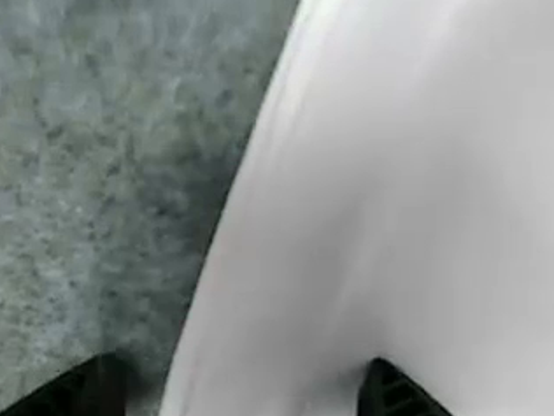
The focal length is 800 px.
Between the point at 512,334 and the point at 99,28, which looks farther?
the point at 512,334

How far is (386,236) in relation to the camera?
117mm

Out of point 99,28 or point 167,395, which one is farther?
point 167,395

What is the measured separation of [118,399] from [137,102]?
0.044 meters

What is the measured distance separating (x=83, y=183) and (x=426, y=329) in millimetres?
57

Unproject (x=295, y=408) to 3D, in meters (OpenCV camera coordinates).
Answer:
(0.003, 0.032, 0.128)

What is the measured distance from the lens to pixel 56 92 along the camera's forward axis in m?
0.098

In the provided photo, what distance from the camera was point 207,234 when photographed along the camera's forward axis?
0.111 meters

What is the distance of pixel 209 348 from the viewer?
120 mm

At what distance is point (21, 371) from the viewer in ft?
0.381

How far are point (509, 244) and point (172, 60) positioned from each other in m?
0.055

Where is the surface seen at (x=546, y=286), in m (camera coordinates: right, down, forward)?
(0.039, 0.012, 0.124)

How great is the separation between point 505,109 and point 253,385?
0.177ft

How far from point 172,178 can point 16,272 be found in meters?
0.026

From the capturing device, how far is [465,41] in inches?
4.15

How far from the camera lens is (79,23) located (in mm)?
94

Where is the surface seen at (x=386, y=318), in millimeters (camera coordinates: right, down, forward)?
(16, 17, 123)

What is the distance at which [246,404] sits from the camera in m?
0.126

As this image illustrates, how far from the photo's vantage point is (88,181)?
104mm

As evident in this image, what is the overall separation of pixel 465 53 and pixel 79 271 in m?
0.058
